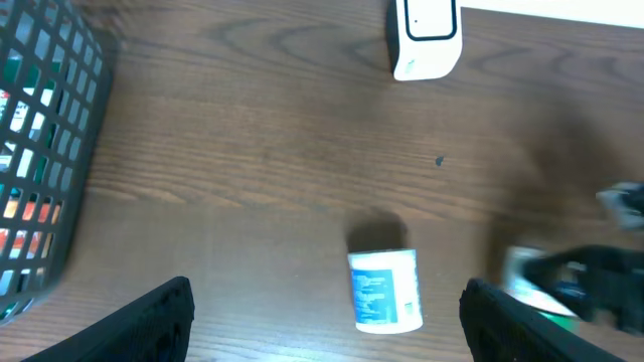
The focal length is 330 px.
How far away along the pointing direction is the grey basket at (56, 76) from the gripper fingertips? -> 0.277 metres
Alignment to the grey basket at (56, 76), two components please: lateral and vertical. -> 0.278 metres left, 0.021 metres up
